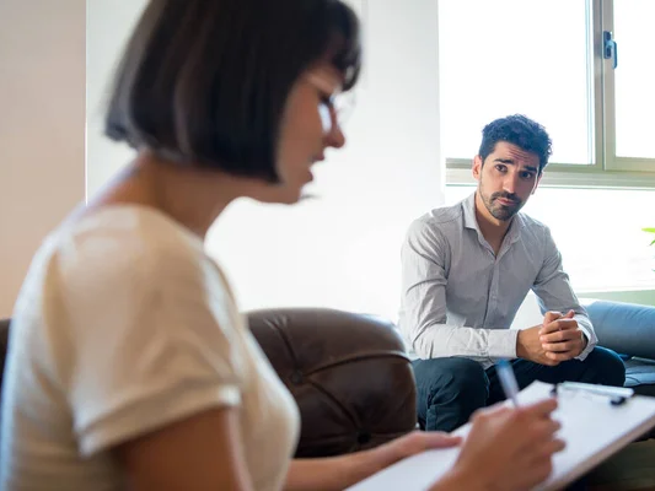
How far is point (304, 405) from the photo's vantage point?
1035mm

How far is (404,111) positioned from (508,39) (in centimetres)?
92

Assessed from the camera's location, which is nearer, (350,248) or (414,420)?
(414,420)

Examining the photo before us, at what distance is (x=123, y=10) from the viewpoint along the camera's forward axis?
2.05 m

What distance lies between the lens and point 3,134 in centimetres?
165

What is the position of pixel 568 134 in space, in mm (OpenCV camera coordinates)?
(1272, -587, 3188)

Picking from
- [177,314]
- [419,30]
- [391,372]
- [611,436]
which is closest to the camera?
[177,314]

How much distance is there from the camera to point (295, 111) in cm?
56

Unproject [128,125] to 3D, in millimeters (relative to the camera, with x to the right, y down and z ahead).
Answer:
(-176, -106, 544)

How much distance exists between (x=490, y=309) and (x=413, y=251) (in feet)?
1.10

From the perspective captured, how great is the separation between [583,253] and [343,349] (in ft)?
8.22

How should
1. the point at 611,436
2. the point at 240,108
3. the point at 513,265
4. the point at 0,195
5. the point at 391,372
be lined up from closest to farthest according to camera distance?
1. the point at 240,108
2. the point at 611,436
3. the point at 391,372
4. the point at 0,195
5. the point at 513,265

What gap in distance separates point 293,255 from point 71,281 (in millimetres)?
1850

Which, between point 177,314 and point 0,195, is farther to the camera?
point 0,195

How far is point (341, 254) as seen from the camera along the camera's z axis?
2355 mm

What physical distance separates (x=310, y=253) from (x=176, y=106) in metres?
1.81

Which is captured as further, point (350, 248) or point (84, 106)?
point (350, 248)

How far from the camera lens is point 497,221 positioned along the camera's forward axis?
209 centimetres

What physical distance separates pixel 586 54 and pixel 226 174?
10.3 ft

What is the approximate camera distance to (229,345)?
0.47m

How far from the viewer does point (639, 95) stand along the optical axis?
11.0ft

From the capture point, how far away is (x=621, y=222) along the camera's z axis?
131 inches

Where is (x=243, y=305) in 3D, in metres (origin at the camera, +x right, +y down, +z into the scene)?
(-0.31, 0.22, 2.25)
